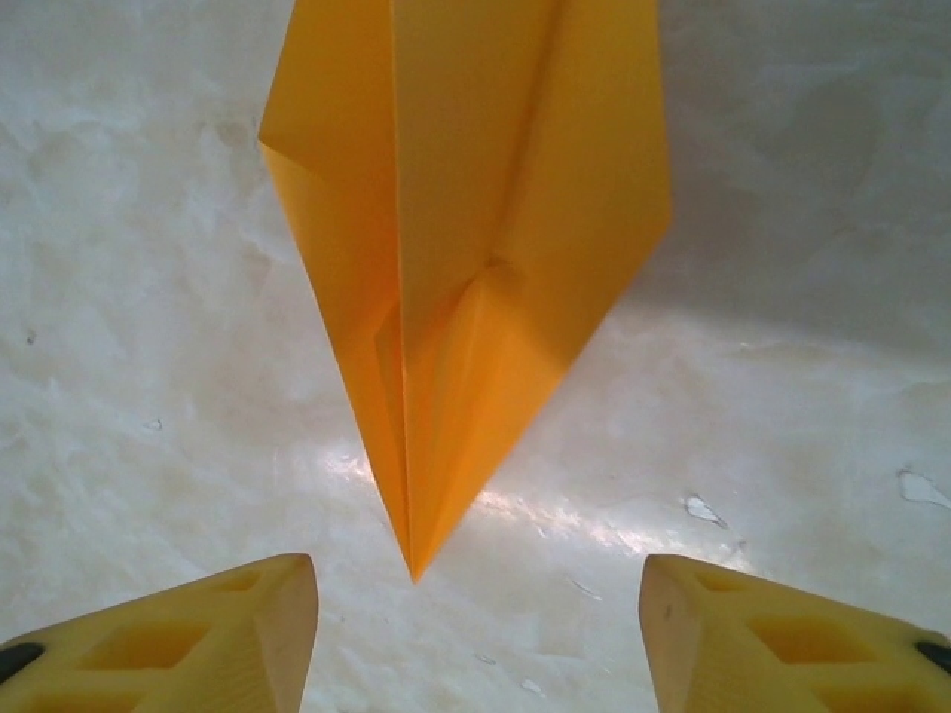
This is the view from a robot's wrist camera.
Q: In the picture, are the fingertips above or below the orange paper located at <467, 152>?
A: below
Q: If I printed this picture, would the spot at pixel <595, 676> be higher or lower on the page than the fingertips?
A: lower
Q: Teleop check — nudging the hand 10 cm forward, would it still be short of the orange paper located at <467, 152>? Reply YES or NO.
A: NO
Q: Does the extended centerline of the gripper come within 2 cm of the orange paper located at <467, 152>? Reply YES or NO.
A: NO
